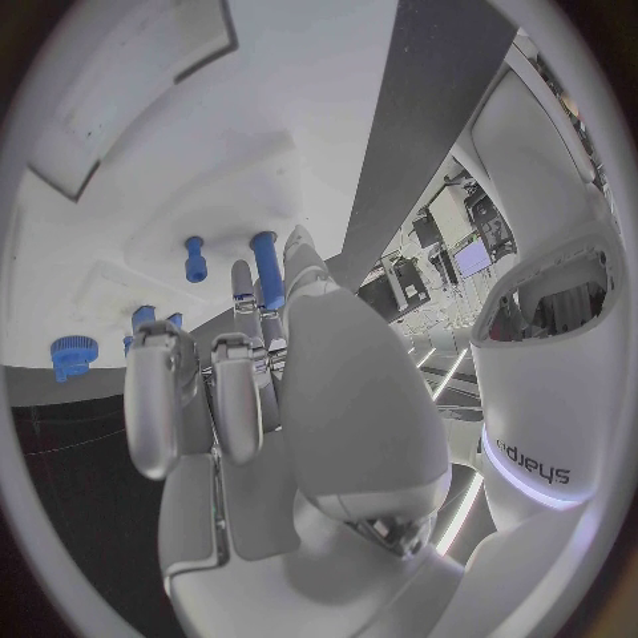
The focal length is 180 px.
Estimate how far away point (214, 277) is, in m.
0.142
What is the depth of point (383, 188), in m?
0.148
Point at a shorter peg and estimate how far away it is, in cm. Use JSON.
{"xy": [196, 255], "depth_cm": 9.0}
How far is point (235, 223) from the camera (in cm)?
10.2
